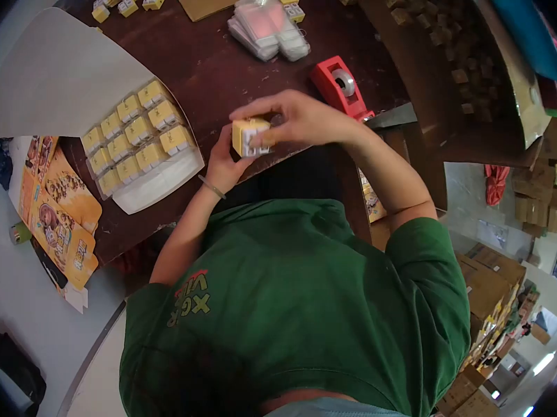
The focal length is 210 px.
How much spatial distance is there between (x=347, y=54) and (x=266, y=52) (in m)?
0.20

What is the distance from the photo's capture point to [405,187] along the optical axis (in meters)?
0.28

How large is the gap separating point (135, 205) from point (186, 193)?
12.3 centimetres

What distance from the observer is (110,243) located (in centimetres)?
41.8

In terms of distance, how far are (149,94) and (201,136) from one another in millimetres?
140

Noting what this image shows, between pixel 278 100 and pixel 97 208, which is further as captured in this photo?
pixel 97 208

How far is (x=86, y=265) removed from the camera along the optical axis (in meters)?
0.40

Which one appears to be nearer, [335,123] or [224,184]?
[335,123]

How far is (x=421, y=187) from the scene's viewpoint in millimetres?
298

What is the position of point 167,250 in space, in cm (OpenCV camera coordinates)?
(-20.6, 8.0, 35.6)

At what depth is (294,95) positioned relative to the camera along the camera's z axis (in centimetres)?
23.1

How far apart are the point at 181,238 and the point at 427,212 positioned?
434 mm

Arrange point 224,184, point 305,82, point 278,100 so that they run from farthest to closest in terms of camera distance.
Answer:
point 305,82
point 224,184
point 278,100

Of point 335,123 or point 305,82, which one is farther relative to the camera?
point 305,82

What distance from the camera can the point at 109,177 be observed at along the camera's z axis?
0.30 metres

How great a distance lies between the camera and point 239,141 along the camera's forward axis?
0.883 feet

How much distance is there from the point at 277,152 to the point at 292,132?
7.02 inches

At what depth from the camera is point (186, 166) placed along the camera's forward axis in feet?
1.31

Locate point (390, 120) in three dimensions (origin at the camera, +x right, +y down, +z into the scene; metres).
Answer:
(0.662, -0.512, 1.056)

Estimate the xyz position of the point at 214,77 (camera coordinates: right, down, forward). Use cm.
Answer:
(-13.2, -27.1, 36.5)

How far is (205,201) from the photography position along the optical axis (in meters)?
0.36

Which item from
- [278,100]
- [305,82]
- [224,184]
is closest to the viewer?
[278,100]

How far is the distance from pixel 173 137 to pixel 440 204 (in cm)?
94.4
